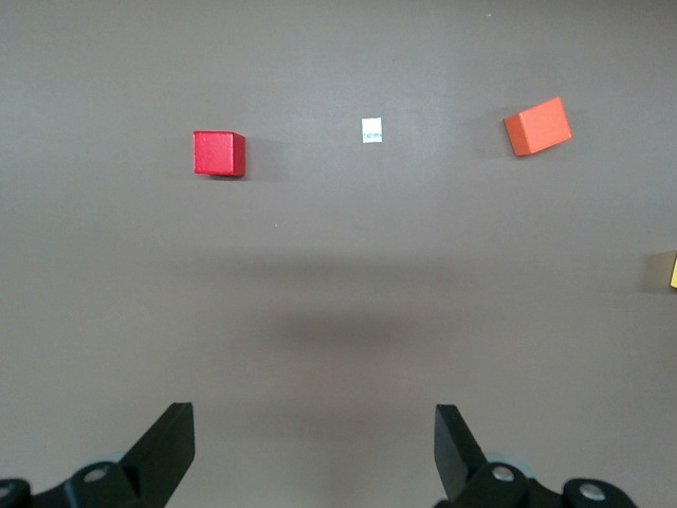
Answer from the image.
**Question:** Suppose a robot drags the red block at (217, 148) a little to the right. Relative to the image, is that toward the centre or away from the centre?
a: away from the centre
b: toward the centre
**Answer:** b

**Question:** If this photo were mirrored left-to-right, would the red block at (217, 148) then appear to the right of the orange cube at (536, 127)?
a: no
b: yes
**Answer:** b

